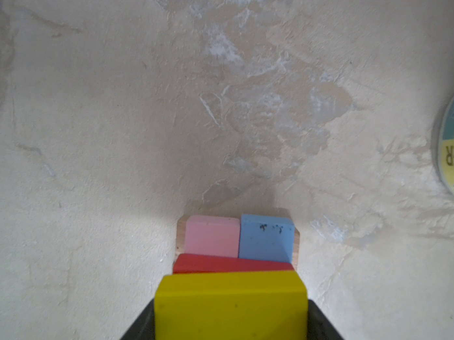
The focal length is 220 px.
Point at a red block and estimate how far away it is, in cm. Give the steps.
Pixel: (229, 264)
Edges: (174, 263), (271, 261)
Apparent size = √((271 − 174)² + (263 − 261)²) = 97 px
Actual size ≈ 5.0 cm
Depth = focal length × actual size ÷ apparent size = 220 × 5.0 ÷ 97 = 11.3 cm
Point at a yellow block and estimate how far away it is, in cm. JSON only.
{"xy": [229, 326], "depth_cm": 8.5}
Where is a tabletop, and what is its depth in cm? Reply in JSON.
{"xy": [67, 113], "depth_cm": 14.7}
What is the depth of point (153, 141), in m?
0.146
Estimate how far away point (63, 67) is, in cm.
14.6
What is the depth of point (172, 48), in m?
0.144
